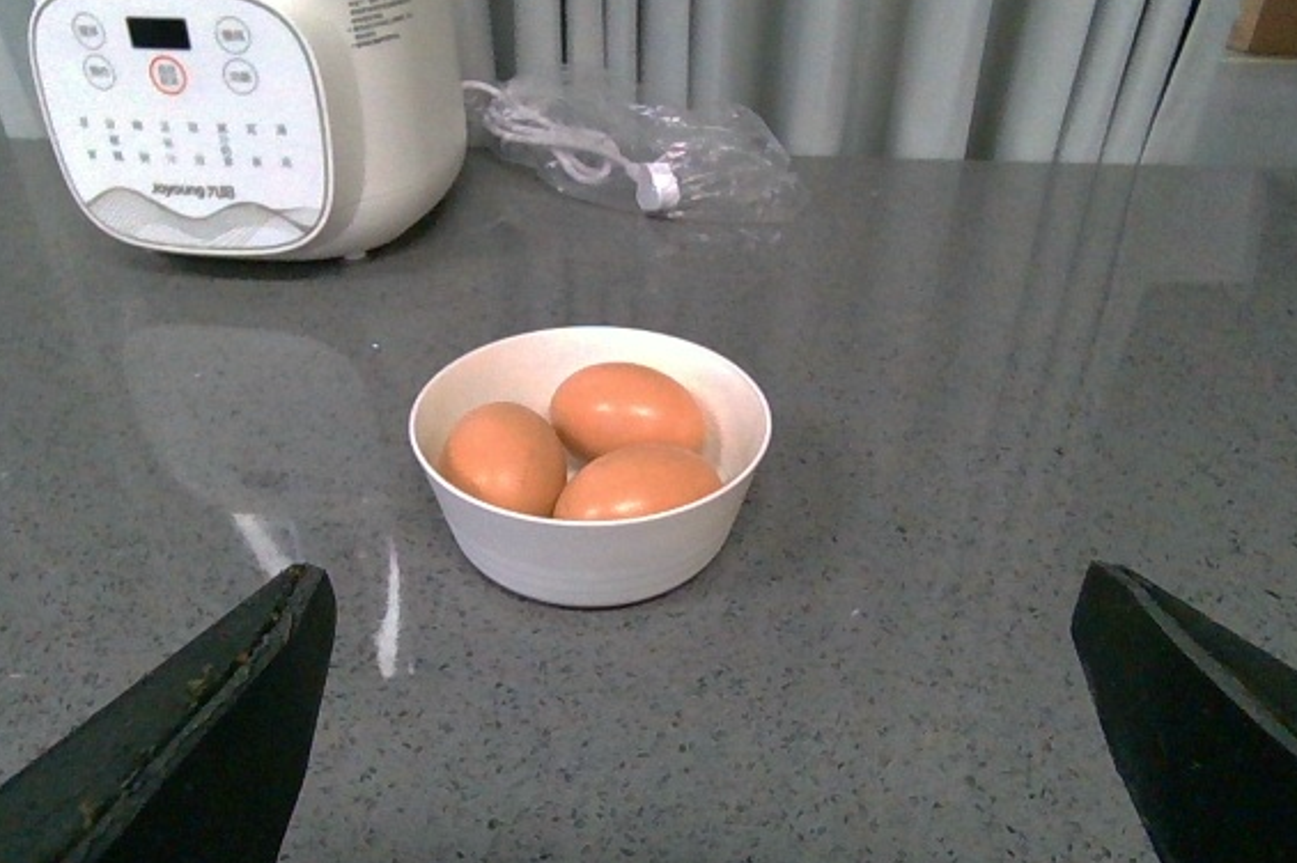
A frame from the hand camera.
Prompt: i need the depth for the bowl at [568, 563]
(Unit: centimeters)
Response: 26.9 cm

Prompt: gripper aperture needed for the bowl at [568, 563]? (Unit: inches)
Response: 4.3 in

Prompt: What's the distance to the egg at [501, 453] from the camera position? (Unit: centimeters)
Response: 29.4 cm

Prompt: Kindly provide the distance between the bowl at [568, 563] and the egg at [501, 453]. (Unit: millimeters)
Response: 45 mm

